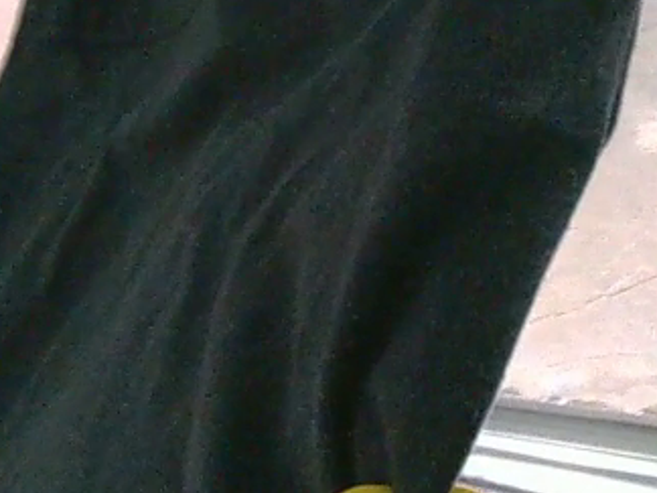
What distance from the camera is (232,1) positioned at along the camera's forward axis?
8.68 inches

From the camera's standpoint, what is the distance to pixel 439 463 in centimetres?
8.9

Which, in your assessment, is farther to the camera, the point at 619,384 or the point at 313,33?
the point at 619,384

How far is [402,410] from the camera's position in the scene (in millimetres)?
96

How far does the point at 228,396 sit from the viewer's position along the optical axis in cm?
14.3

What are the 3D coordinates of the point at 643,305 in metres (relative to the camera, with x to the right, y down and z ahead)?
(0.116, 0.022, 0.286)

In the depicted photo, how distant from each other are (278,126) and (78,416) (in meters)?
0.09

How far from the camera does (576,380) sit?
0.34 meters

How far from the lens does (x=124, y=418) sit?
193 millimetres

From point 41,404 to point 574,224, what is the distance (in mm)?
184

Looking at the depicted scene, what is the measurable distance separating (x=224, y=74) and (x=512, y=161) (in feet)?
0.41

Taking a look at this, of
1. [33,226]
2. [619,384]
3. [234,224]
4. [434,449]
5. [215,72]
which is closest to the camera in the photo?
[434,449]

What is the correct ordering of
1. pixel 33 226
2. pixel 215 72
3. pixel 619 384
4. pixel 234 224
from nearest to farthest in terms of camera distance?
1. pixel 234 224
2. pixel 215 72
3. pixel 33 226
4. pixel 619 384

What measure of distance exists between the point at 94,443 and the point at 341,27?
11.8 cm

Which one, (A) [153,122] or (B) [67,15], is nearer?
(A) [153,122]

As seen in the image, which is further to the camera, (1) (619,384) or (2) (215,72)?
(1) (619,384)

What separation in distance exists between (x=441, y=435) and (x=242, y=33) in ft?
0.50

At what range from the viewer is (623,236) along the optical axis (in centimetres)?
27.2

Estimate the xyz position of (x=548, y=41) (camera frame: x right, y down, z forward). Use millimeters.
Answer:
(36, -34, 128)

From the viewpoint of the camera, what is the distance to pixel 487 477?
0.43 m

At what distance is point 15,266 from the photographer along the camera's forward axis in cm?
24.9

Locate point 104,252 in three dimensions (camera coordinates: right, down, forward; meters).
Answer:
(-0.065, 0.002, 0.241)
